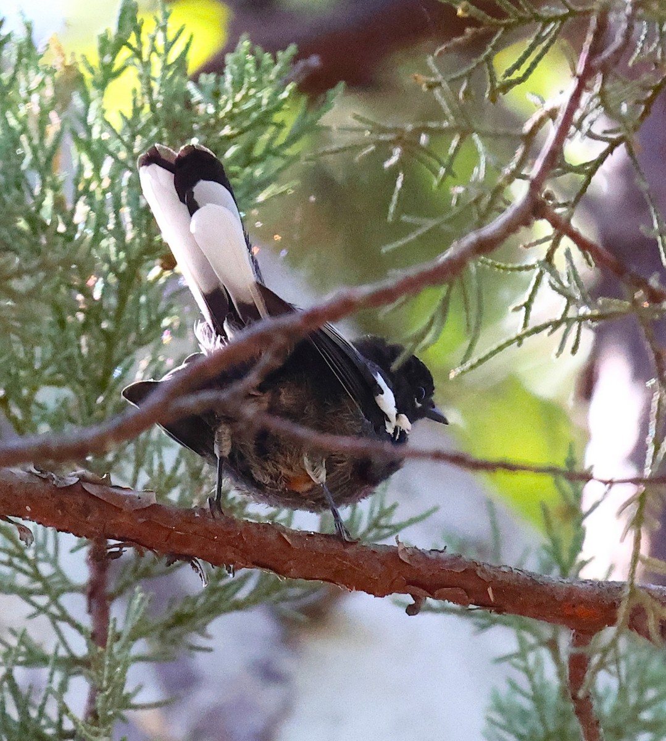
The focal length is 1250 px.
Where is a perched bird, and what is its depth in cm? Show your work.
Pixel: (303, 375)
Opposite edges: (146, 153), (362, 497)
Size in the image = √((362 - 146)² + (497 - 153)²) = 406 px
Real size ≈ 11.3 cm
Distance = focal length × real size / size in the image = 1250 × 11.3 / 406 = 34.8 cm
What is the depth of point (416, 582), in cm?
31.9
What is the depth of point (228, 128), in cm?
41.9
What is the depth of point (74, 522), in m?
0.300
